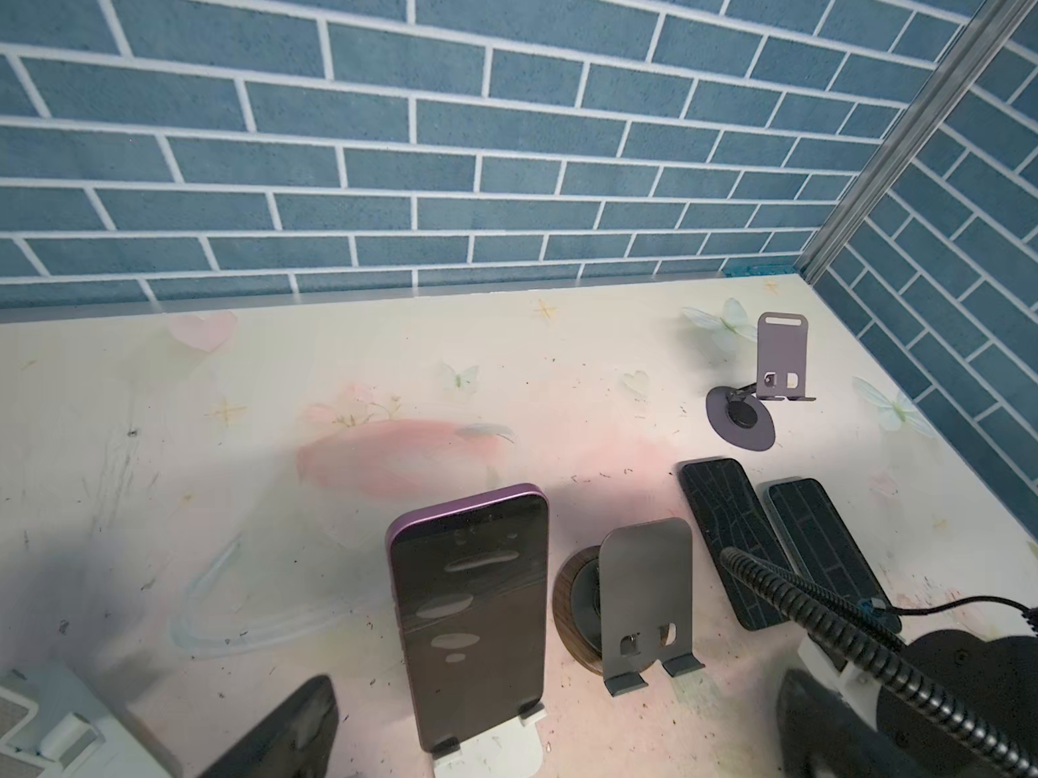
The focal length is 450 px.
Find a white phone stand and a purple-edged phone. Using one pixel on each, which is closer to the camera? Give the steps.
White phone stand: pixel (492, 757), depth: about 27.8 cm
Purple-edged phone: pixel (472, 604), depth: about 20.4 cm
Comparison: 20.4 < 27.8
Answer: purple-edged phone
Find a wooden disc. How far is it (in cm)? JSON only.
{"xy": [569, 620], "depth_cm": 33.0}
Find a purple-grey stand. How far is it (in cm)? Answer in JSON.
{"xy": [782, 357], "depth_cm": 43.9}
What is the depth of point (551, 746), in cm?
29.2
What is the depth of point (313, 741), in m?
0.083
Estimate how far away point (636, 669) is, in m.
0.295
